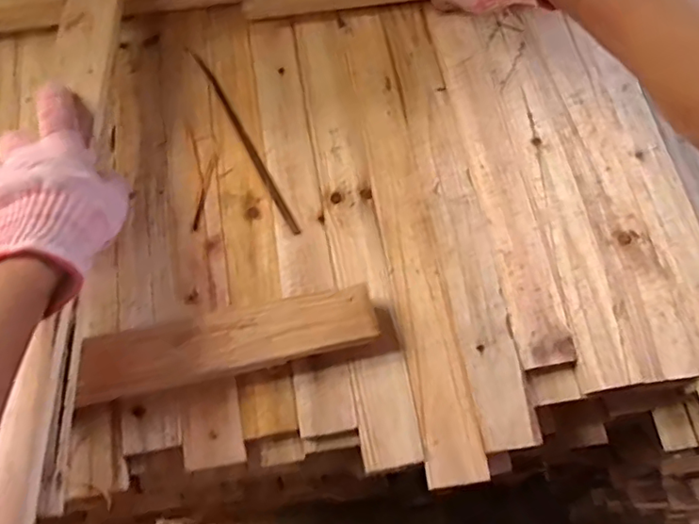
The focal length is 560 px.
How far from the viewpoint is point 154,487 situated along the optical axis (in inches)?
17.14

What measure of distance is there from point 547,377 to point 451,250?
120 millimetres

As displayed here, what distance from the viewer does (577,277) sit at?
0.433m

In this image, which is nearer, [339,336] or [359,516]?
[339,336]

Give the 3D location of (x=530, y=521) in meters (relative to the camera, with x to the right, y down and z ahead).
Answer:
(0.400, 0.572, 1.233)

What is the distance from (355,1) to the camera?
51.5 cm

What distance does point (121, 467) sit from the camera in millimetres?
392

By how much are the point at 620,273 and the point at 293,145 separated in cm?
28.5

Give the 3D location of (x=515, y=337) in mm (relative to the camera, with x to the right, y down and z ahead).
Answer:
(125, 57, 419)

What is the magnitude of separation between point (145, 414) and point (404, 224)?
24.3 centimetres

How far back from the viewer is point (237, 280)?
440 mm

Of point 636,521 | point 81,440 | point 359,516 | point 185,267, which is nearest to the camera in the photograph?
point 81,440

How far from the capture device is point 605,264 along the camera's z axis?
43.5 centimetres

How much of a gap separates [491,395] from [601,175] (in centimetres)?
20.7

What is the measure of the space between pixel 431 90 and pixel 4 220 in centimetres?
35.0

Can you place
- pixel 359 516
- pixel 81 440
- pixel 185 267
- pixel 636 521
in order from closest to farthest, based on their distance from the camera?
pixel 81 440 → pixel 185 267 → pixel 636 521 → pixel 359 516

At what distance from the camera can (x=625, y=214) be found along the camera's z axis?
450 millimetres

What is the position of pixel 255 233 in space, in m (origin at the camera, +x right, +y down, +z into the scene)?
(-0.076, -0.023, 0.455)

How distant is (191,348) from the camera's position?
38.7 centimetres

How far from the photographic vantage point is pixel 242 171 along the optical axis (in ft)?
1.555

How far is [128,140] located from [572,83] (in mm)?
391

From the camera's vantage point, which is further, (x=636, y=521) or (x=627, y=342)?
(x=636, y=521)

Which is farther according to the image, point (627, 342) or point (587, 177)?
point (587, 177)
